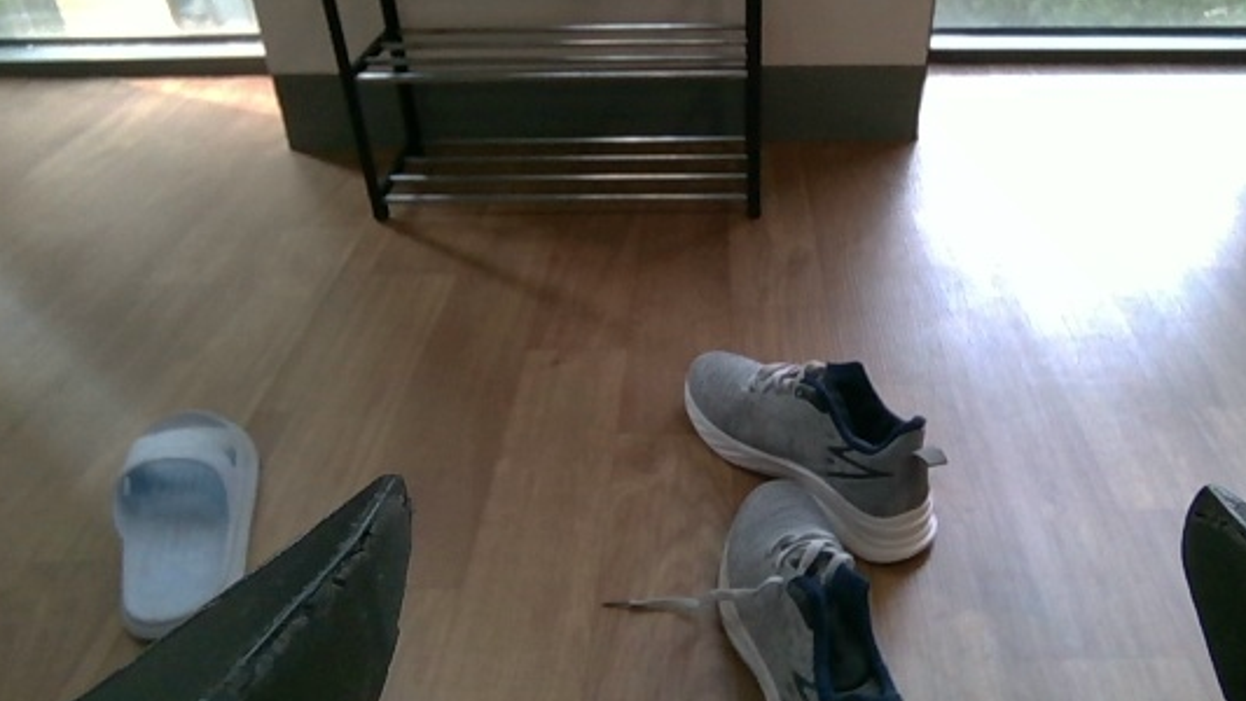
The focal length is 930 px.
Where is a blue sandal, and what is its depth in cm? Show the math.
Location: (181, 512)
Edge pixels: (113, 525), (251, 525)
Apparent span = 251 - 113 = 138 px
True span: about 10.5 cm
Depth = focal length * true span / apparent span = 930 * 10.5 / 138 = 70.8 cm
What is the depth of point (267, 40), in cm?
133.5
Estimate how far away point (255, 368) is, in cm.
94.5
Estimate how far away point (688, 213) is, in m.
1.244
